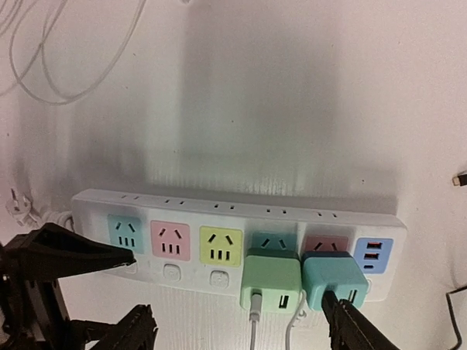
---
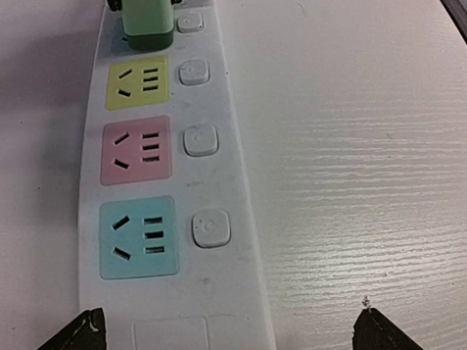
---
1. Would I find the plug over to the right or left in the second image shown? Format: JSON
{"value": "left"}
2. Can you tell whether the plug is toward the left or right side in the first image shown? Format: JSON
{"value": "right"}
